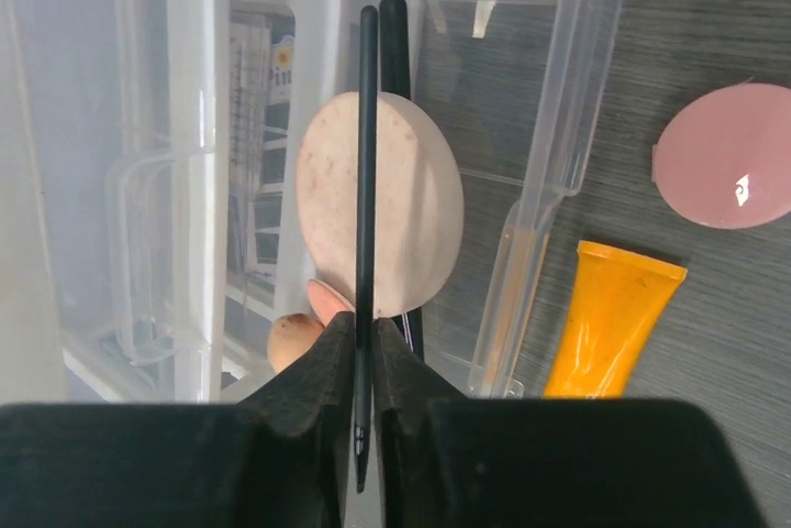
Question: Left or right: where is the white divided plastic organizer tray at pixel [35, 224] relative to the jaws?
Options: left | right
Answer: left

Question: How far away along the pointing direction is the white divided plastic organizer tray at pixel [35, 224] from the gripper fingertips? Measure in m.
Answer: 0.013 m.

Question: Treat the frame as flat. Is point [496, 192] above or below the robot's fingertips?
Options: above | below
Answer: above

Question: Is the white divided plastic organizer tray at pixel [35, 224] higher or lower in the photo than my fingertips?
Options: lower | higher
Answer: higher

